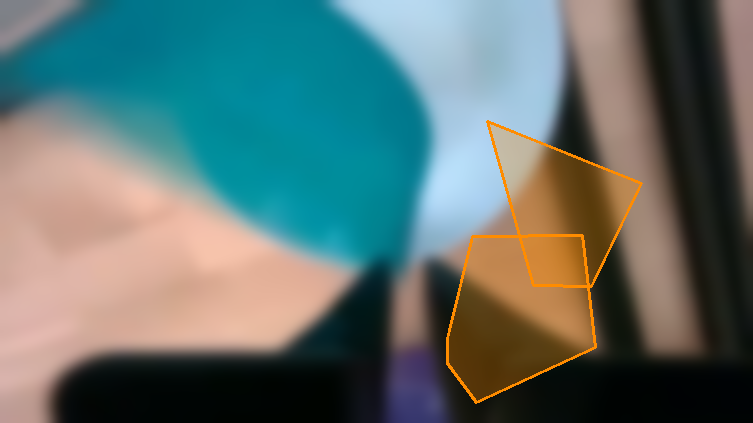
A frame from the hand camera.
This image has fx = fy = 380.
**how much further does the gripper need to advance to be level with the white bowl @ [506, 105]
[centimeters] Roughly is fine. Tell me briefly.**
Approx. 8 cm.

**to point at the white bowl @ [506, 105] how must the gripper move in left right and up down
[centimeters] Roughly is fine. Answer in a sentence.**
Jog 5 cm right and 4 cm up.

